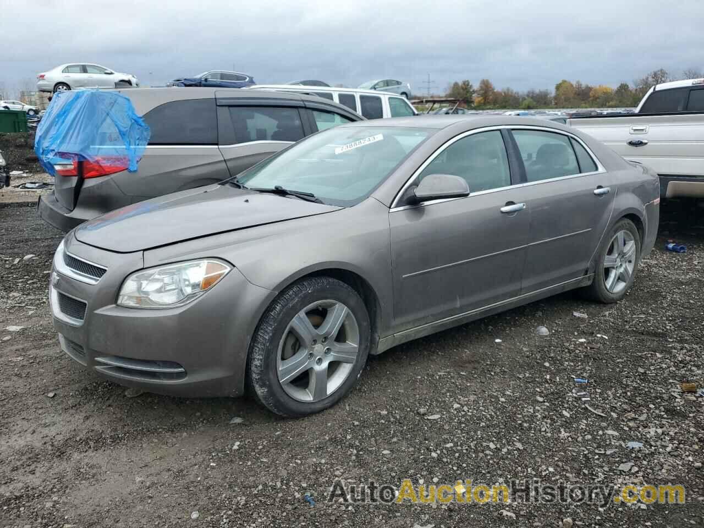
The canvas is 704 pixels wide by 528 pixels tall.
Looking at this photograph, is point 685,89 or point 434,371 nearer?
point 434,371

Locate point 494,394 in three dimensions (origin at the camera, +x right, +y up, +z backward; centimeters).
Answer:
(84, -76, -364)

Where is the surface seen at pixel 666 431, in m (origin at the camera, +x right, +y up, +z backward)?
(1.64, -0.87, -3.22)

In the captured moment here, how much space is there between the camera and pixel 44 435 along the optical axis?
3.17 metres

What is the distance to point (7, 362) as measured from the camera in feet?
13.3

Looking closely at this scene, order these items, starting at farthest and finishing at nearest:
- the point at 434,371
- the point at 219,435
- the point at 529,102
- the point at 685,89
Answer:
the point at 529,102
the point at 685,89
the point at 434,371
the point at 219,435

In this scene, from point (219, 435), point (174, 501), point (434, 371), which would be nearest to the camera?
point (174, 501)

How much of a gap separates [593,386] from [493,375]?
0.60 m

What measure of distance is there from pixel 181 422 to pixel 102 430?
1.31 ft

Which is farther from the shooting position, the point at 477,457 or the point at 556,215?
the point at 556,215

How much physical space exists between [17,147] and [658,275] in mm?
16637

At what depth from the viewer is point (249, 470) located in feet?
9.45

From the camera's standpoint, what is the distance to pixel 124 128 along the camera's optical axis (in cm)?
563

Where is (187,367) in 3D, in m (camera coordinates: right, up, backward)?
(-0.79, -0.49, -2.97)

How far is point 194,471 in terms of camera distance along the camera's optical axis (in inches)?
113

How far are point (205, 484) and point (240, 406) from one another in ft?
2.38

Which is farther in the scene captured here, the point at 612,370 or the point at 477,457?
the point at 612,370

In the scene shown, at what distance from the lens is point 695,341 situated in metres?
4.43

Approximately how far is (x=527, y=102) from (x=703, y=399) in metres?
46.2

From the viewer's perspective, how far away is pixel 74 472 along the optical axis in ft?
9.39

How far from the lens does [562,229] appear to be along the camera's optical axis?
451 cm

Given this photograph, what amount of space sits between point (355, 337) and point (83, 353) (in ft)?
4.68

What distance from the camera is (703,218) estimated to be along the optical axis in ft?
30.7
